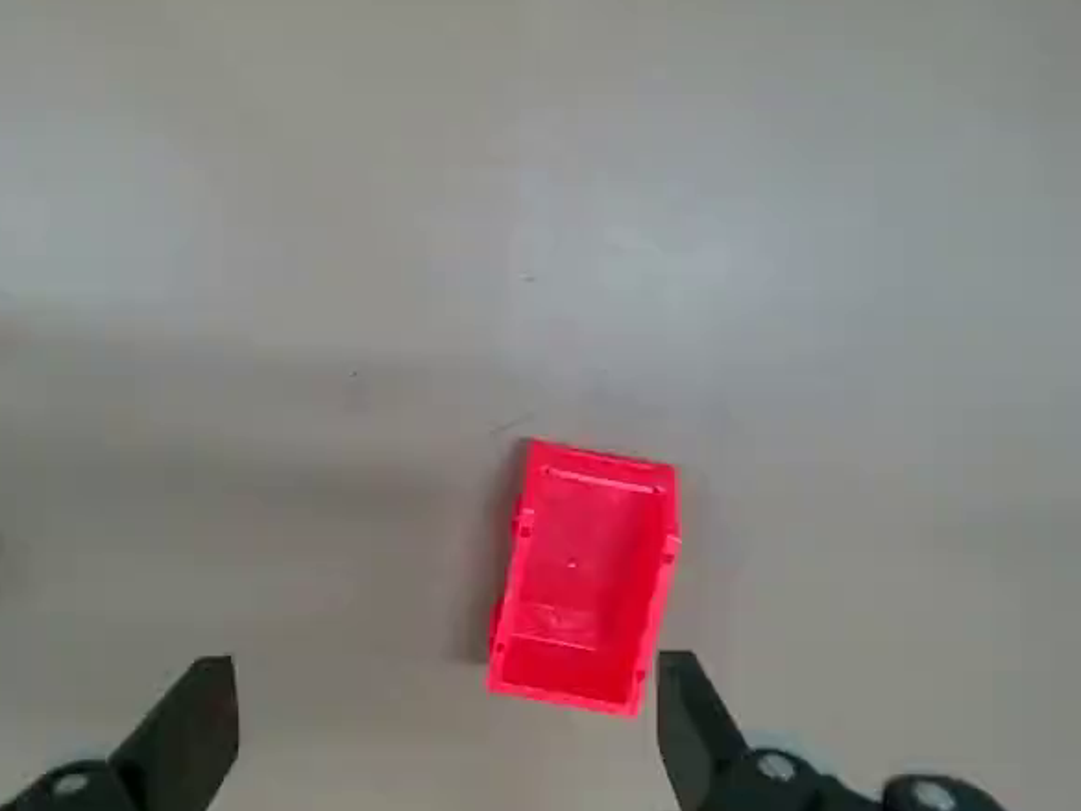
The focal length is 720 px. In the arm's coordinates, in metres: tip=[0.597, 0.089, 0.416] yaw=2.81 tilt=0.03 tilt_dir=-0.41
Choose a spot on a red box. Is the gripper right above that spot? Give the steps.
Red box: at (594, 529)
Going straight down, the gripper lands at: (497, 418)
Error right in the image ≈ 0.075 m
Error up in the image ≈ -0.086 m
Image right, in the arm's axes = (cos(yaw), sin(yaw)) = (cos(2.81), sin(2.81)) = (-0.946, 0.326)
Image up, in the arm's axes = (-sin(yaw), cos(yaw)) = (-0.326, -0.946)
Move = error right × image right + error up × image up = 0.075 × (-0.946, 0.326) + (-0.086) × (-0.326, -0.946) = (-0.043, 0.106) m
Goal = tip + move = (0.597, 0.089) + (-0.043, 0.106) = (0.554, 0.195) m
Distance to move = √((-0.043)² + 0.106²) = 0.114 m
Lined up (within 0.02 m)? 0.114 ≥ 0.02, so no
